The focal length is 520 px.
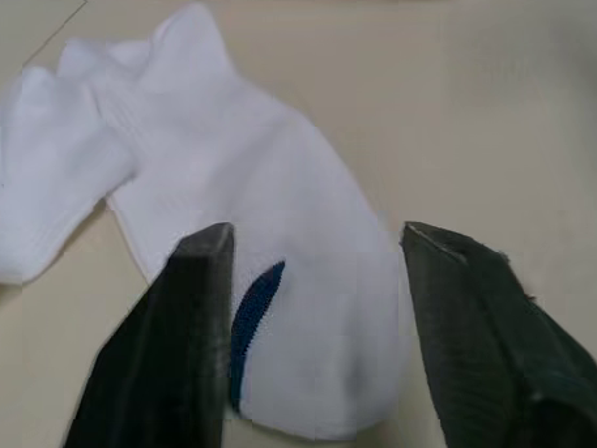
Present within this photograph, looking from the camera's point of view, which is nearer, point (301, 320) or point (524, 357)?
point (524, 357)

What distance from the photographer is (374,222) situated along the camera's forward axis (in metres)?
0.173

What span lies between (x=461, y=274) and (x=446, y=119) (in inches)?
5.58

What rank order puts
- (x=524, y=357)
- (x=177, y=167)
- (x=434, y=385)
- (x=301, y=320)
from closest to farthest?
(x=524, y=357) < (x=434, y=385) < (x=301, y=320) < (x=177, y=167)

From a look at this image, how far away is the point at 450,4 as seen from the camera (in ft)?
0.851

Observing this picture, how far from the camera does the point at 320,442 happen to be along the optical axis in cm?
13.3

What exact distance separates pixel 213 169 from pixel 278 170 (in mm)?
27

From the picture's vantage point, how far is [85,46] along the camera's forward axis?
246 millimetres

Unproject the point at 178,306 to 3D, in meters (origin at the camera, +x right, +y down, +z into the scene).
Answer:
(-0.016, 0.011, 0.071)

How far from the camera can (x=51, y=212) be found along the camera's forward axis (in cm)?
18.5

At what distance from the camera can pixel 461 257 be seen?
79mm

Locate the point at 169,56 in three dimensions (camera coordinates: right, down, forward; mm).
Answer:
(-61, -79, 236)

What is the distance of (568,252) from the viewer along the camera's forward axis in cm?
16.3

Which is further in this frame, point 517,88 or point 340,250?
point 517,88

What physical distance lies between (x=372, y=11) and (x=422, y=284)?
0.207 metres

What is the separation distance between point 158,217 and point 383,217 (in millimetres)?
78

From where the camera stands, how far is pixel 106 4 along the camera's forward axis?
291mm

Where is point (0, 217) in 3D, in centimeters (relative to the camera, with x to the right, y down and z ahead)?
(-10.8, -0.2, 18.2)

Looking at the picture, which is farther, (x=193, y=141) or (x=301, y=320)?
(x=193, y=141)

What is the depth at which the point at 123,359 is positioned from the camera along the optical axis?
65 mm

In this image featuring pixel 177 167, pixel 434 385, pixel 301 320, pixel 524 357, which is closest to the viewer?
pixel 524 357

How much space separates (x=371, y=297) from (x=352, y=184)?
0.043 meters

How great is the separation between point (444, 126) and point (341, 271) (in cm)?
7.9
